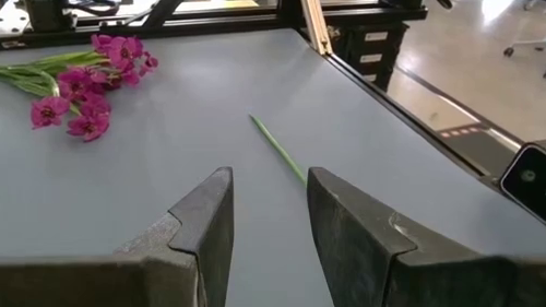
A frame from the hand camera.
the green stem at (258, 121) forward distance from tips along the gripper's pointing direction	23cm
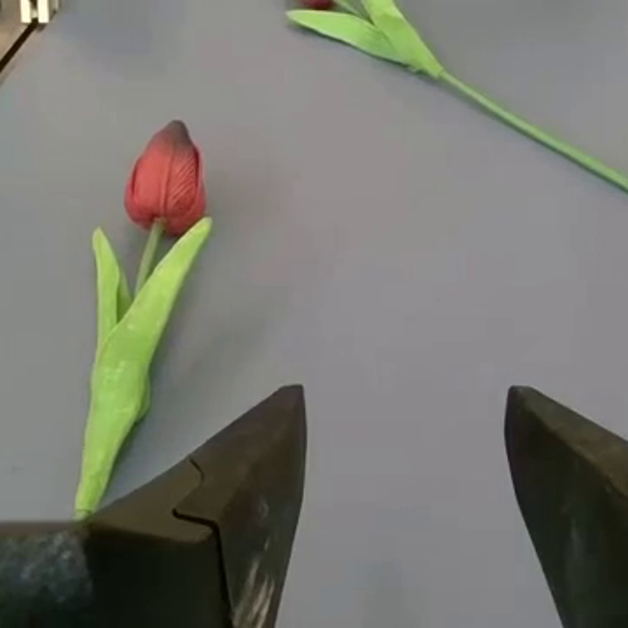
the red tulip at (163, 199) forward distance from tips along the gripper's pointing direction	14cm
